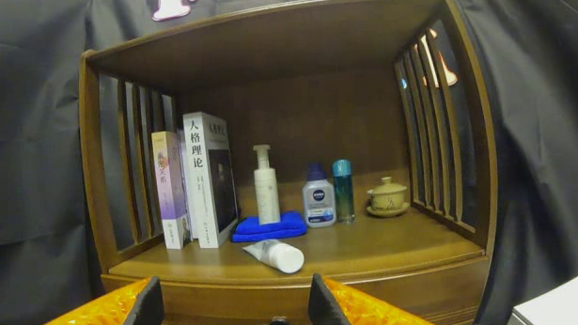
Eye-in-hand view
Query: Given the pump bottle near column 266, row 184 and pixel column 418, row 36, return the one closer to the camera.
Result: pixel column 418, row 36
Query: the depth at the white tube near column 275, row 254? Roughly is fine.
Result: 37 centimetres
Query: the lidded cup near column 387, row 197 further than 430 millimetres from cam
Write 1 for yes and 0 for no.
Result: 1
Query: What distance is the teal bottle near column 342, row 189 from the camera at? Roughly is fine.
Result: 59 centimetres
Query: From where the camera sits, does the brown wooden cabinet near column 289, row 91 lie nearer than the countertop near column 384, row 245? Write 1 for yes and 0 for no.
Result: 0
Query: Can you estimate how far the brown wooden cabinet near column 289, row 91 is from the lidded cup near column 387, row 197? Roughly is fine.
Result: 34 centimetres
